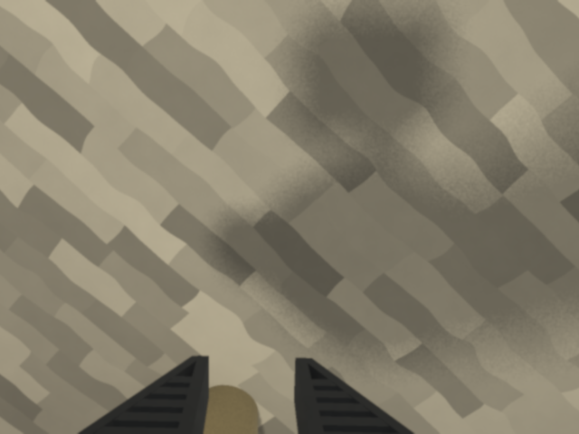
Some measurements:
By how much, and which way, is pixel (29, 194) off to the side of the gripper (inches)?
left by 6.0 in

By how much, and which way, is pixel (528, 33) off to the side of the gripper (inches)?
right by 5.6 in

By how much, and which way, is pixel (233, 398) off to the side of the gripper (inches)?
left by 0.6 in

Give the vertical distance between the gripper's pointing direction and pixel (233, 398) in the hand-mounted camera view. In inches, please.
down by 5.4 in

